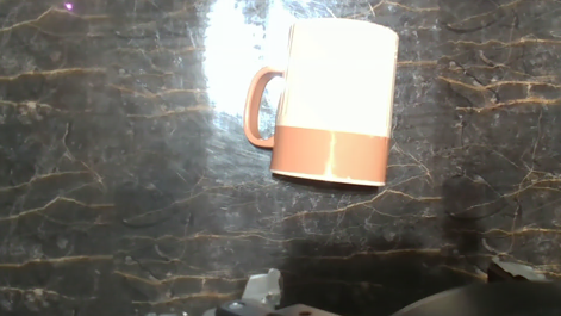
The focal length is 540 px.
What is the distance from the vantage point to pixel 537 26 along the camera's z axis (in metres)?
0.417

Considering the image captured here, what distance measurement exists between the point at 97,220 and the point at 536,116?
35.4 centimetres

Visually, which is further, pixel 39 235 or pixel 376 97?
pixel 39 235

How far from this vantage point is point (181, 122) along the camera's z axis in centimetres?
42.4

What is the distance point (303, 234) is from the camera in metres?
0.425

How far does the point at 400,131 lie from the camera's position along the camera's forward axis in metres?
0.422

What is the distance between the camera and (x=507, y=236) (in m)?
0.423

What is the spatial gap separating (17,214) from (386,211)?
291 mm

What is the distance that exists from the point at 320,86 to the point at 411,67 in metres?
0.106

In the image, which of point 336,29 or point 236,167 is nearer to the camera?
point 336,29

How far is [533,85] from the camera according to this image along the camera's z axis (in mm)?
419

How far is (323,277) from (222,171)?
0.380 feet

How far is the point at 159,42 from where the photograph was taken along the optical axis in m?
0.423

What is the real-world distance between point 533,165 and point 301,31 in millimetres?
213

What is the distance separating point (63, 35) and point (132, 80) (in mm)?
64

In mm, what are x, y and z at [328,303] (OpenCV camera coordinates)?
(38, 114, 425)

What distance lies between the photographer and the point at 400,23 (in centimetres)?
41.9

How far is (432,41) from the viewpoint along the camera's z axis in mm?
419

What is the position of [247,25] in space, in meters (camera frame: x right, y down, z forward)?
(-0.026, -0.103, 0.421)

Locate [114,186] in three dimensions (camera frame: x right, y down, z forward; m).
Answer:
(-0.130, 0.022, 0.427)

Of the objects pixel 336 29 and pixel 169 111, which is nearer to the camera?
pixel 336 29
